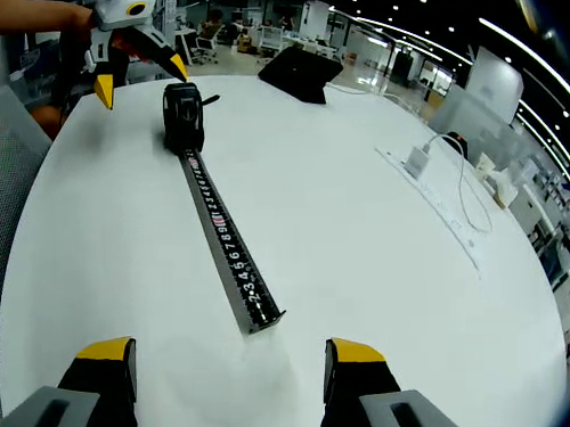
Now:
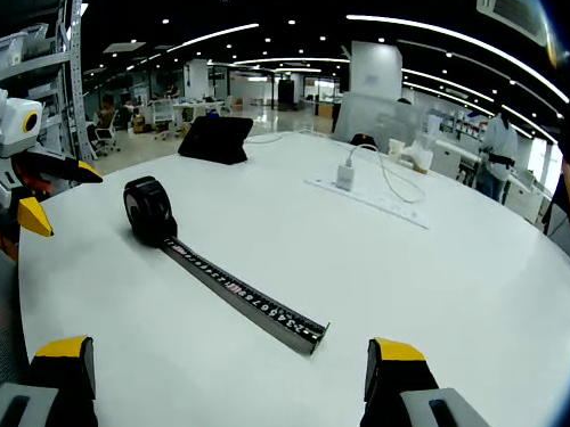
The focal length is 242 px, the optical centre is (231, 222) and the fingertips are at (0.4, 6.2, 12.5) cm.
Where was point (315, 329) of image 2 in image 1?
[269, 308]
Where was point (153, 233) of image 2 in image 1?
[175, 139]
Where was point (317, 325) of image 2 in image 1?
[274, 304]
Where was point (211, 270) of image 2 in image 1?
[209, 193]
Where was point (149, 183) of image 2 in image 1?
[185, 89]
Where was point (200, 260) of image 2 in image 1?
[206, 179]
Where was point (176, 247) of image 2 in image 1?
[191, 160]
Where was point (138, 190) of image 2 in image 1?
[173, 93]
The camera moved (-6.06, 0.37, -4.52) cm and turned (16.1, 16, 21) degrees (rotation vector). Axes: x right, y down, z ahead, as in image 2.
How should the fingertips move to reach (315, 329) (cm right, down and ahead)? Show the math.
Same point in image 1: (269, 308)
Lens distortion: too large to triangulate
Depth by eye ≈ 18.8 cm
Right of the camera ≈ 7.3 cm
Down from the camera ≈ 9.3 cm
From the fingertips = (right, down, depth) − fingertips = (7.3, 9.3, 18.8) − (0.4, 6.2, 12.5) = (6.9, 3.1, 6.3) cm
Would the fingertips close on that exact spot? no
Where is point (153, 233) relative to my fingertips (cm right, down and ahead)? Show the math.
Same point in image 1: (175, 139)
Lens distortion: small
Without the rotation = (175, 139) rotated by (-16.1, -16, -21) degrees = (86, 243)
Shift in x = 86 − 153 = -67 px
Pixels from centre = 86 − 231 = -145 px
Depth = (focal length × move right − pixels from centre × move ahead) ÷ shift = (242 × (-6.06) − (-145) × (-4.52)) ÷ (-67) = (-1466.52 − 655.4) ÷ (-67) = -2121.92 ÷ (-67) = 31.7 cm
Right of the camera ≈ -10.6 cm
Down from the camera ≈ 1.5 cm
From the fingertips = (right, down, depth) − fingertips = (-10.6, 1.5, 31.7) − (0.4, 6.2, 12.5) = (-11.0, -4.7, 19.2) cm
Would the fingertips close on that exact spot? no
